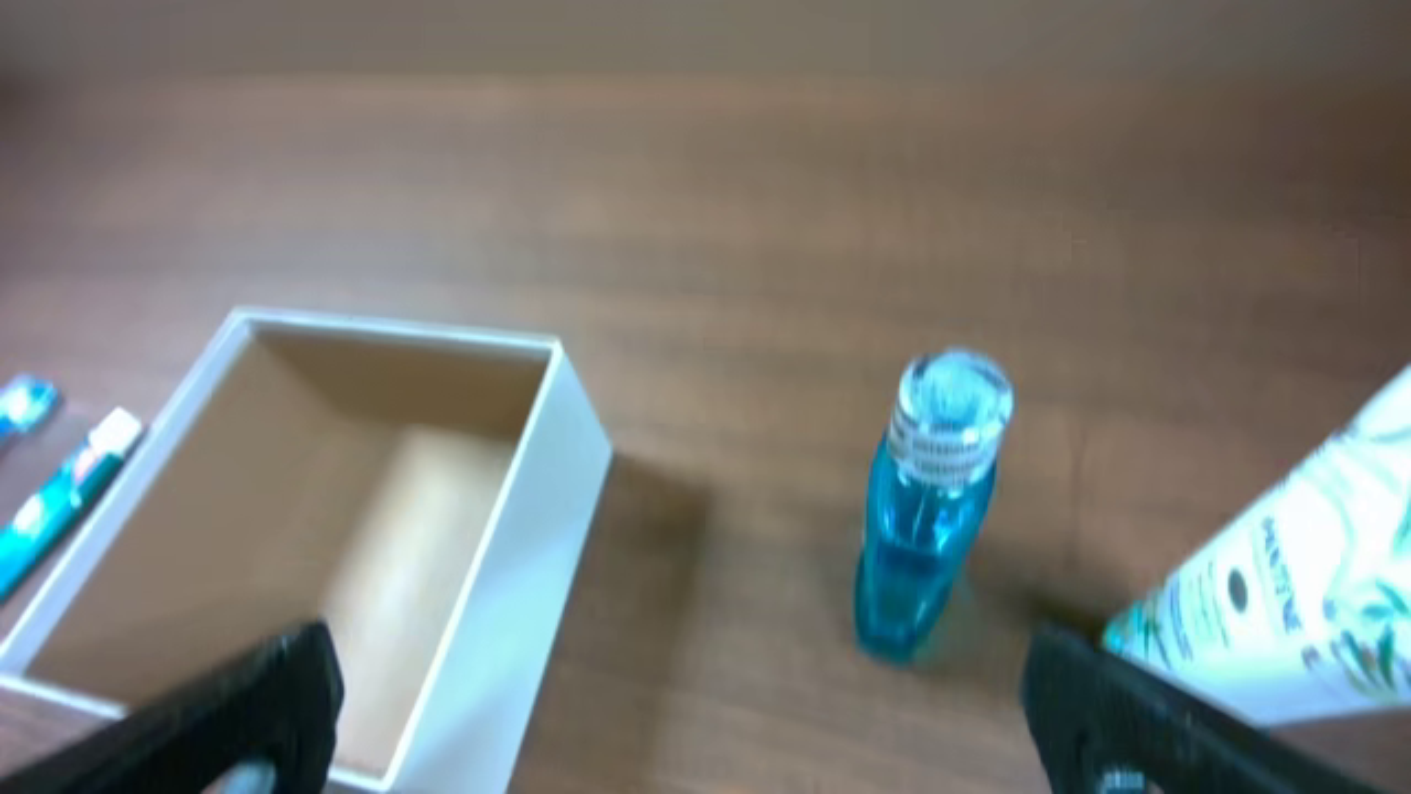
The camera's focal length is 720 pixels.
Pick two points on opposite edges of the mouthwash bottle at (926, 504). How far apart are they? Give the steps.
True size ≈ 3.6 cm
Opposite edges: (870, 488), (981, 521)
Size in the image = √((981 - 870)² + (521 - 488)²) = 116 px
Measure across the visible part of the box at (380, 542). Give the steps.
True size ≈ 20.8 cm
Opposite edges: (127, 468), (564, 597)
Size in the image = √((564 - 127)² + (597 - 468)²) = 456 px
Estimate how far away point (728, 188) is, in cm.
51.0
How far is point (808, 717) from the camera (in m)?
0.32
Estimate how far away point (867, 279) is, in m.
0.45
